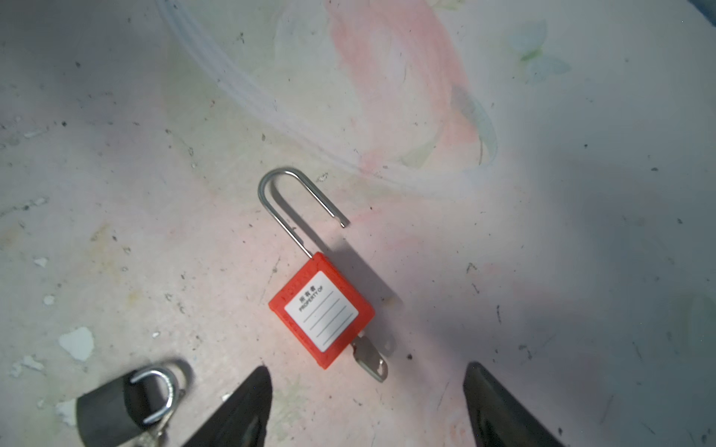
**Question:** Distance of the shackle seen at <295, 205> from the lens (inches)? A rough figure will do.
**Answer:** 6 in

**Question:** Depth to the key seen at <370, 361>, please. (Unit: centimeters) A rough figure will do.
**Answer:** 15 cm

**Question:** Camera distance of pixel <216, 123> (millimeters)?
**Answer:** 169 mm

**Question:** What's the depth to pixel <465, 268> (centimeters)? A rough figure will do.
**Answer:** 16 cm

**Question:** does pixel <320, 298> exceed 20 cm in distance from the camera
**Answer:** no

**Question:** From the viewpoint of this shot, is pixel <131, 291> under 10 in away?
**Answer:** yes

